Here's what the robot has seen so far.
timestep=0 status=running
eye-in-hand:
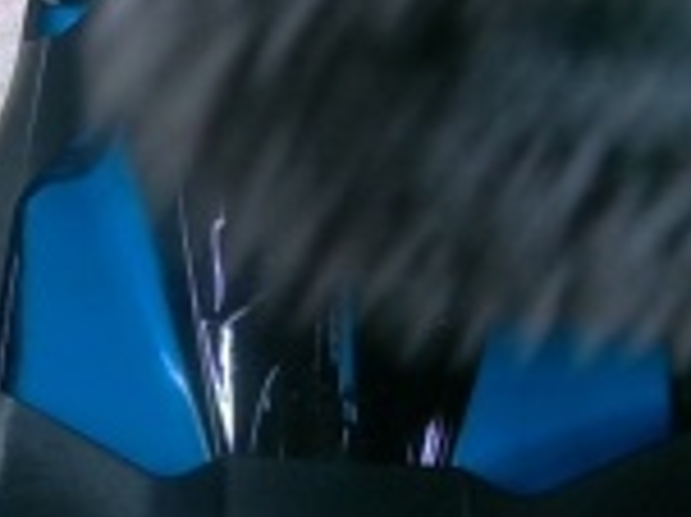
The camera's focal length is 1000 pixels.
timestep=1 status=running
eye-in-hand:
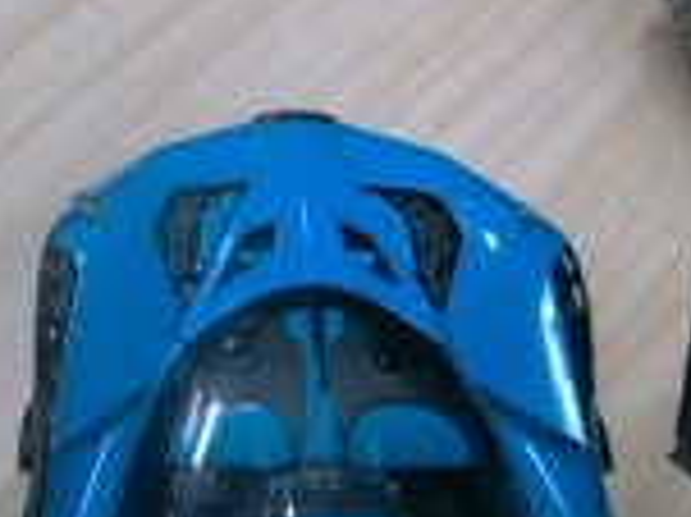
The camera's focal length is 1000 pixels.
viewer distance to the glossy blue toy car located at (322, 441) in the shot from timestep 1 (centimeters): 9
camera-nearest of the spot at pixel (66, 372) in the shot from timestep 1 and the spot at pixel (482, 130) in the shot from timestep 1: spot at pixel (66, 372) in the shot from timestep 1
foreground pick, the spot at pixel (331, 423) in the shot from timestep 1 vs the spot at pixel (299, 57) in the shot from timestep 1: spot at pixel (331, 423) in the shot from timestep 1
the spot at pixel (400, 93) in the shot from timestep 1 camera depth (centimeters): 16
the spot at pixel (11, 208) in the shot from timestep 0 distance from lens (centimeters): 7
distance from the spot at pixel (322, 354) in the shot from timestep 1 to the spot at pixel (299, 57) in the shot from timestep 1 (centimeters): 8
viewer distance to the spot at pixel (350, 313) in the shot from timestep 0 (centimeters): 7
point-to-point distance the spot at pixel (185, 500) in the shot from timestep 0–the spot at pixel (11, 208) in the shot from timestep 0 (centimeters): 3
